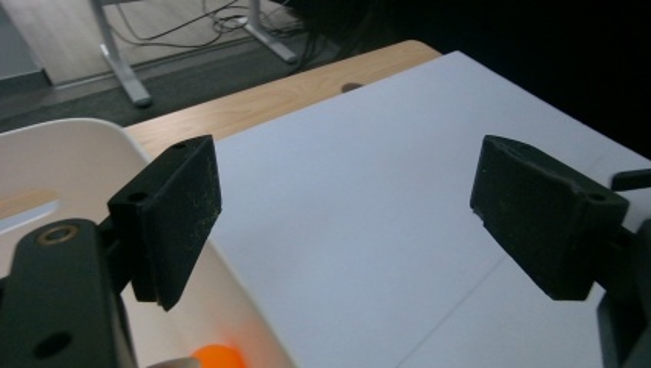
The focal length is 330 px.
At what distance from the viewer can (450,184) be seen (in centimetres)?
39.9

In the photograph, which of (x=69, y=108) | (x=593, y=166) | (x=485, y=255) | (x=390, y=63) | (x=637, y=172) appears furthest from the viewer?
(x=69, y=108)

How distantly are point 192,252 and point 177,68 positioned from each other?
73.58 inches

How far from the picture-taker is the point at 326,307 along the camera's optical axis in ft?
0.922

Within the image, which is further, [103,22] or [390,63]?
[103,22]

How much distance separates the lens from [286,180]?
0.369 metres

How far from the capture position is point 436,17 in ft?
4.556

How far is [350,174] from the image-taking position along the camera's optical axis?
387 mm

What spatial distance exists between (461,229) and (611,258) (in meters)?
0.302

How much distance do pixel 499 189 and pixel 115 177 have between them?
211mm

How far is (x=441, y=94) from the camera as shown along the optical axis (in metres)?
0.533

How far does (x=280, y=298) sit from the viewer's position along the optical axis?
0.281m

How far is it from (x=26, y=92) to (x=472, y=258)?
1850mm

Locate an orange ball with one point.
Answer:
(218, 358)

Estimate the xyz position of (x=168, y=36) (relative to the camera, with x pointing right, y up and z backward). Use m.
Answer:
(-0.900, 0.850, -1.894)

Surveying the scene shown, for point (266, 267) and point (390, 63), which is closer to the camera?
point (266, 267)

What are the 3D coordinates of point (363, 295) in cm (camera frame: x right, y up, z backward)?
(3.3, -9.8, -29.2)

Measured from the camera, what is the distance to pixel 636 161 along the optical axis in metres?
0.483
